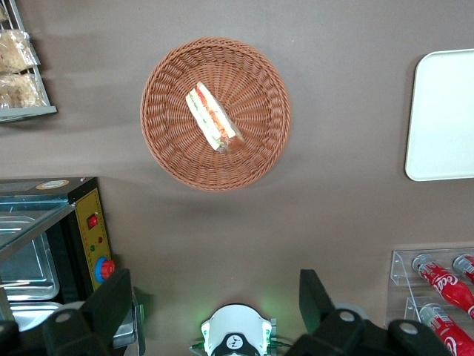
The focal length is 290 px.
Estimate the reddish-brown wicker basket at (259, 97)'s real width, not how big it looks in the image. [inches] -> 11.4 inches.
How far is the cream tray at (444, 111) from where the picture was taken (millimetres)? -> 595 millimetres.
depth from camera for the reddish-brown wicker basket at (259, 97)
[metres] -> 0.581 metres.
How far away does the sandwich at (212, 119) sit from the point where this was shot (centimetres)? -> 51.4 centimetres.
